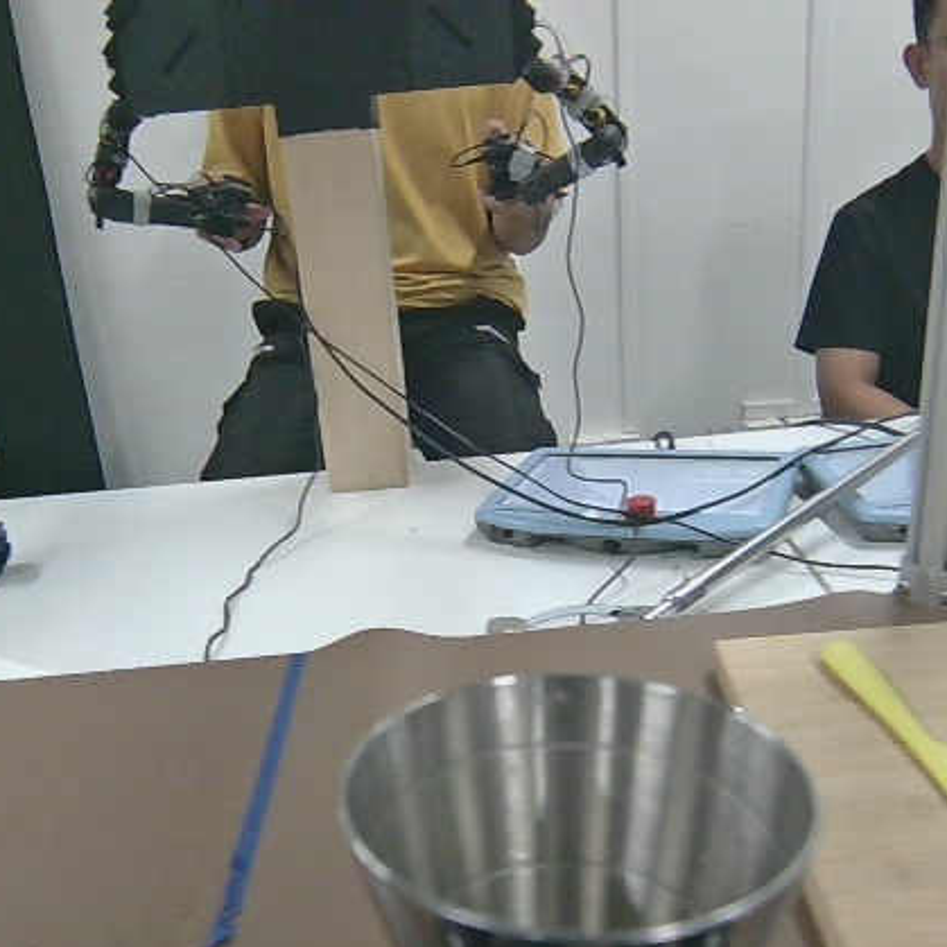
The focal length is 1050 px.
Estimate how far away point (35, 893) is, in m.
0.412
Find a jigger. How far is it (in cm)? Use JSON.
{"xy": [584, 848], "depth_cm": 14.1}
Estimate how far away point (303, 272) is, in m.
0.941
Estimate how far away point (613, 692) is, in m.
0.136
